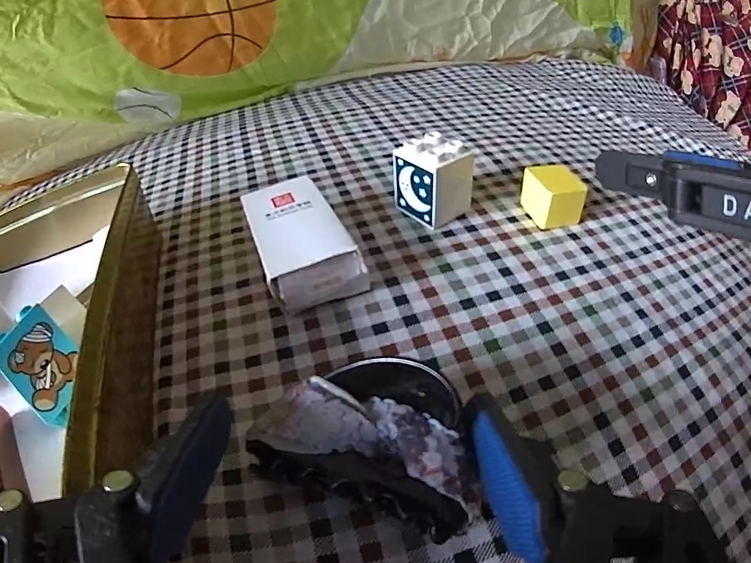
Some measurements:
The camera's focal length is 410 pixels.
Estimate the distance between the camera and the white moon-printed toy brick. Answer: Close to 19.5cm.
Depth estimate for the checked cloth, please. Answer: I'd estimate 15.3cm.
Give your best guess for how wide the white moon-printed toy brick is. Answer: About 4.4cm, judging by the image.
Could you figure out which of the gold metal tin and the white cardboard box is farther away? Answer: The white cardboard box is the farther one.
